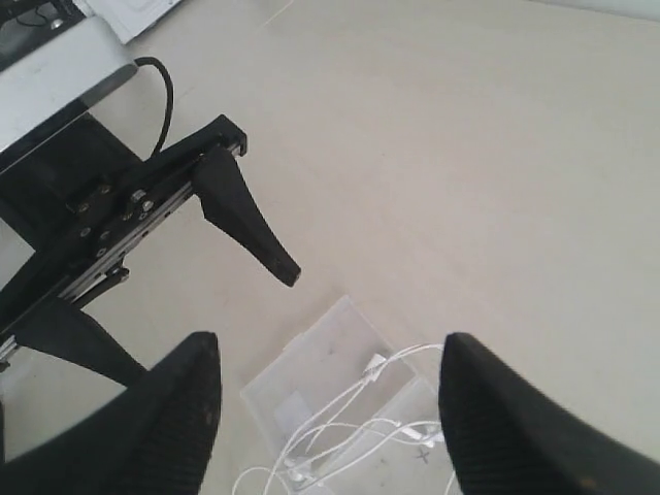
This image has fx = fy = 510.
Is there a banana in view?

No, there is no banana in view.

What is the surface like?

A plain beige surface

How big is the gap between the gripper tips and the point at (319, 362) (centimetres)? A rough figure will do. Answer in JSON.

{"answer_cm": 28}

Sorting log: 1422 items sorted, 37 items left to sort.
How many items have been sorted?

1422 items have been sorted.

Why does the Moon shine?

The Moon shines because it reflects sunlight.

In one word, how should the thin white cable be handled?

Gently

